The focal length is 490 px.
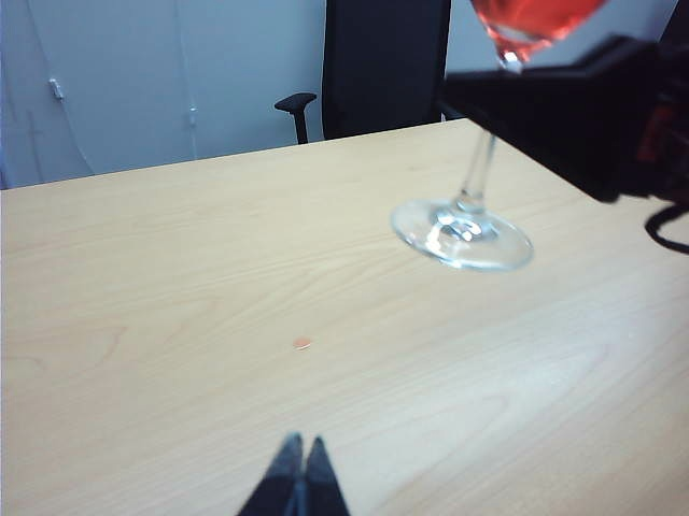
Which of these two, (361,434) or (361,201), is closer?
(361,434)

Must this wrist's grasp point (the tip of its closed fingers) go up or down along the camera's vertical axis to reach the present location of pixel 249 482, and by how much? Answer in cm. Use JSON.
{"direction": "down", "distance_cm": 8.0}

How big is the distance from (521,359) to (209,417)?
21.3cm

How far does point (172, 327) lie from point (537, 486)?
10.60 inches

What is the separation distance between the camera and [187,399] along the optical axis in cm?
31.0

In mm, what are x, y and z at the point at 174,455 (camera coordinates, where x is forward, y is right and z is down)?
(274, -100, 109)

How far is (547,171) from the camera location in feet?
2.262

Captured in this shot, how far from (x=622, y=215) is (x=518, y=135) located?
16.63 inches

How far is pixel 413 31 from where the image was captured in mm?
1710

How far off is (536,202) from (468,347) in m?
0.306

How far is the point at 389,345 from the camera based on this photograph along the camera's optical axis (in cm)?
35.7

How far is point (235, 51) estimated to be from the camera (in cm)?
177.5

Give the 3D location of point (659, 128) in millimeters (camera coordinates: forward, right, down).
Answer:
(187, 116, -50)

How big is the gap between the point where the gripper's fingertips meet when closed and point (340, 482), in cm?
18.4

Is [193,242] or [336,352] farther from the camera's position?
[193,242]

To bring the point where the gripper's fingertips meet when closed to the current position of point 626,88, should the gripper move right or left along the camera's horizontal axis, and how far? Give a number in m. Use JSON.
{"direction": "right", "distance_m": 0.113}

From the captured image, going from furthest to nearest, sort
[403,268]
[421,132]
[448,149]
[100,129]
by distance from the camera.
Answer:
[100,129], [421,132], [448,149], [403,268]

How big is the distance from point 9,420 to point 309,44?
186.3cm

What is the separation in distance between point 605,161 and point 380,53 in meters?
1.710

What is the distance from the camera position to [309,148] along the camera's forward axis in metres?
0.779

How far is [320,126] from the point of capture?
2.036 metres

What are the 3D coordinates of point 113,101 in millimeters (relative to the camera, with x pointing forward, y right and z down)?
(1645, -804, -529)

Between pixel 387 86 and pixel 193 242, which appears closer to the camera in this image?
pixel 193 242

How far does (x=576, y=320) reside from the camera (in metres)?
0.387

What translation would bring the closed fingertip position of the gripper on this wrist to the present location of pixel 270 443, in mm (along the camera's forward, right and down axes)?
(186, -38, 68)

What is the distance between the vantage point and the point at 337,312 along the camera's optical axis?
1.286ft

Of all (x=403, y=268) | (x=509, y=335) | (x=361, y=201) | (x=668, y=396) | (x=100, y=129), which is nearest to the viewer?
(x=668, y=396)
